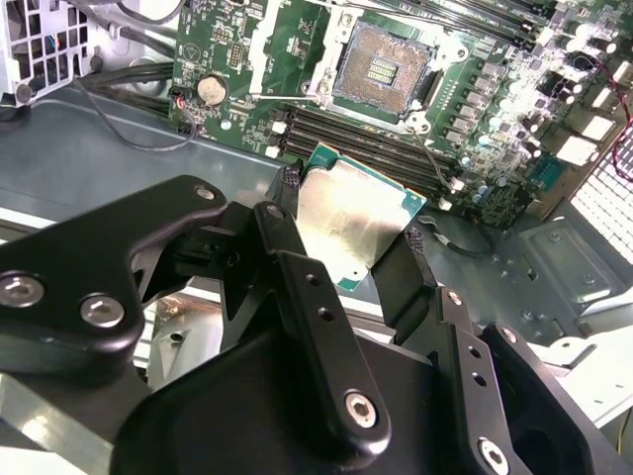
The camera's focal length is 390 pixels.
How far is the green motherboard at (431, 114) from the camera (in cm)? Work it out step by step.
Actual size: about 32.2 cm
Edges: (171, 114), (617, 114)
Size in the image = 617 - 171 = 446 px
Depth = focal length * actual size / size in the image = 390 * 32.2 / 446 = 28.2 cm
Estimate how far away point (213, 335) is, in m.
0.426
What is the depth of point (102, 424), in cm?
5.7
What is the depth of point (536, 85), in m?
0.281
